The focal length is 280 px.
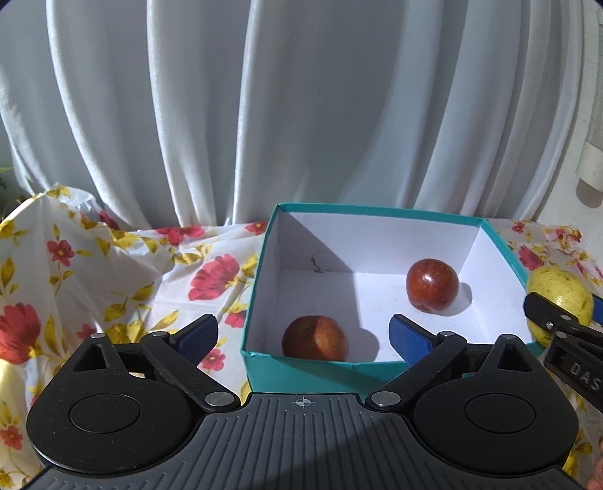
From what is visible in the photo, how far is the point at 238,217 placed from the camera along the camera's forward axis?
464mm

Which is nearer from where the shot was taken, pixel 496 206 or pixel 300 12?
pixel 300 12

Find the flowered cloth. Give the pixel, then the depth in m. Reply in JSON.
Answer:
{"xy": [113, 283], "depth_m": 0.324}

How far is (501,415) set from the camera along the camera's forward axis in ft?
0.151

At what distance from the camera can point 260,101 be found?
33.9cm

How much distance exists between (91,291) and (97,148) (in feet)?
0.724

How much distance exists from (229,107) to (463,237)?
381 mm

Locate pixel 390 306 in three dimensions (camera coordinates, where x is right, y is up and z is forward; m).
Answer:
(0.116, -0.075, 0.351)

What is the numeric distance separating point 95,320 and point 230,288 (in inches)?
7.44

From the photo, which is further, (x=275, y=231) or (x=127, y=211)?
(x=127, y=211)

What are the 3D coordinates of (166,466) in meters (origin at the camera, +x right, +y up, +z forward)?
(-0.026, -0.041, 0.037)

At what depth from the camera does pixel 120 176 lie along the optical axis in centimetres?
39.0

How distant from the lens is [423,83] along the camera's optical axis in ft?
1.178

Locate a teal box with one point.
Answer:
[313,360]

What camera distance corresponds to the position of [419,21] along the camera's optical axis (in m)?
0.292

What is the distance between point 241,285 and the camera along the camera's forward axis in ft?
1.234

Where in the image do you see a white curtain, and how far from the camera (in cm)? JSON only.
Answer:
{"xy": [302, 113], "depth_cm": 37.6}

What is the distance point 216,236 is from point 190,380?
1.297 feet

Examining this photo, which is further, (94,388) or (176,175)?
(176,175)

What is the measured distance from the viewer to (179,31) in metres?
0.251
